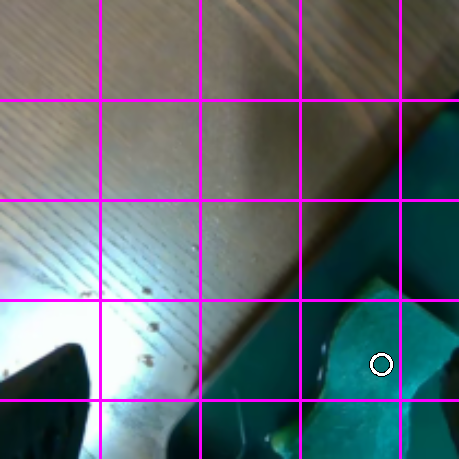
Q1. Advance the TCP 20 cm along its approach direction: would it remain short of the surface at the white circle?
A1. Nope.

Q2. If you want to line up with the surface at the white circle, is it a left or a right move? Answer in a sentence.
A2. For the surface at the white circle, it's right.

